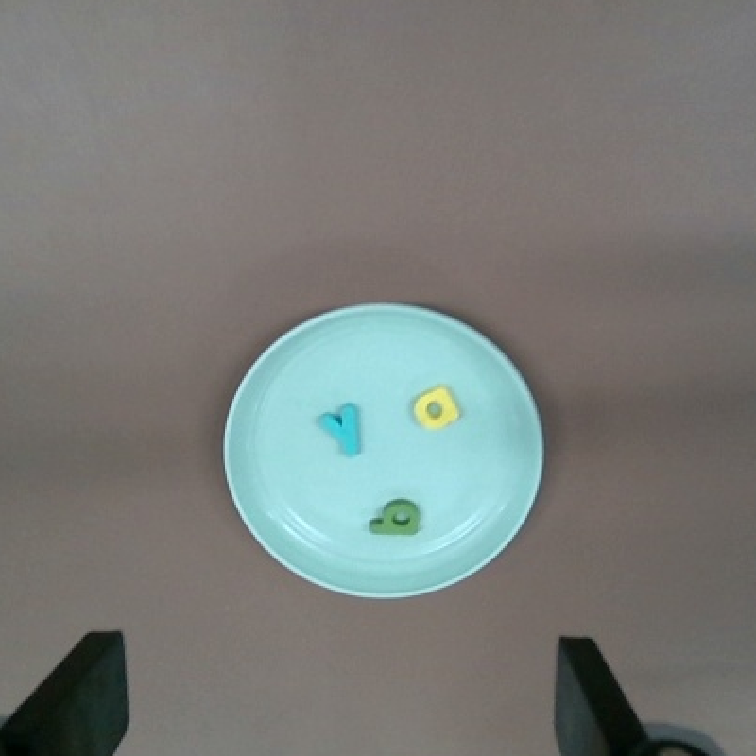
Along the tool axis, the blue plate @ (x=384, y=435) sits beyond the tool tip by 31.2 cm.
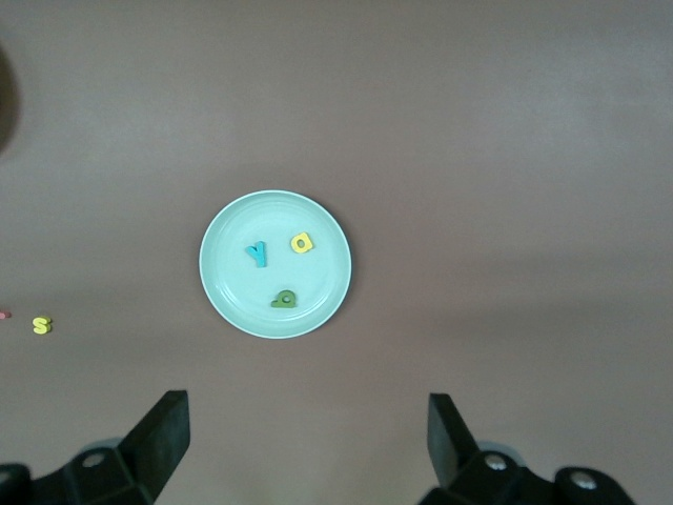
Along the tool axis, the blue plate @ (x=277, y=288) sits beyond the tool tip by 39.3 cm.
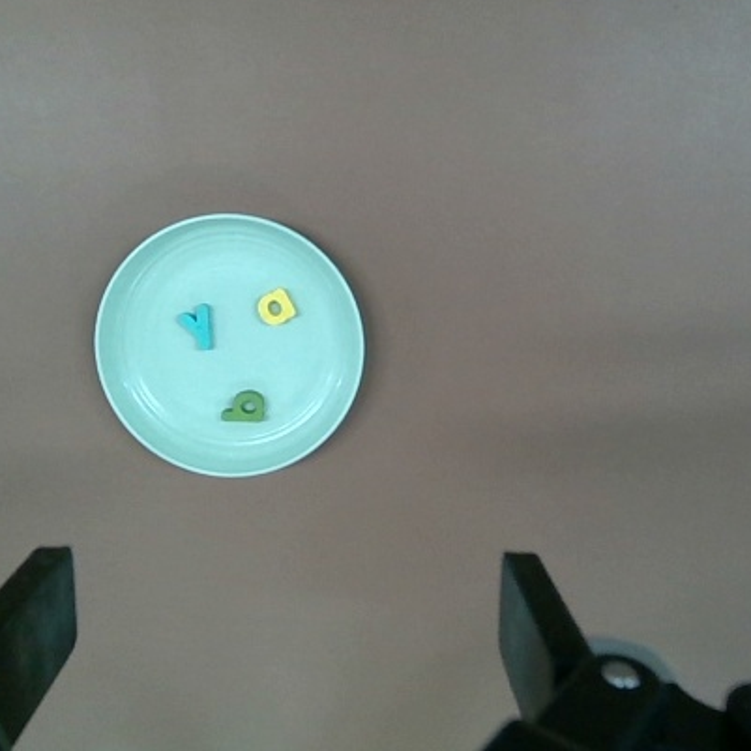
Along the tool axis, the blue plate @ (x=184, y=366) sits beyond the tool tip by 39.3 cm.
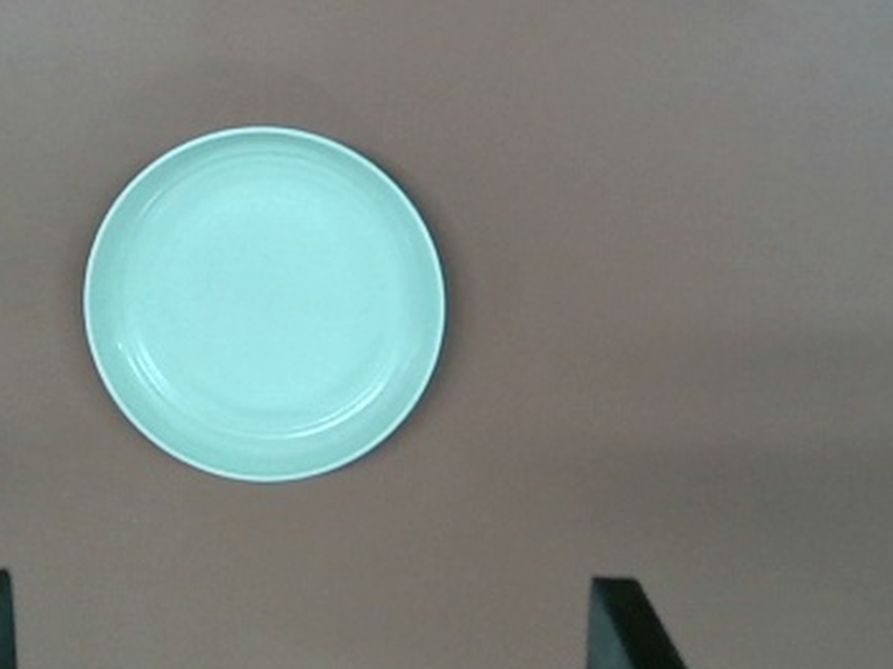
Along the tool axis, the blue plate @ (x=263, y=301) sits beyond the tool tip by 39.4 cm.
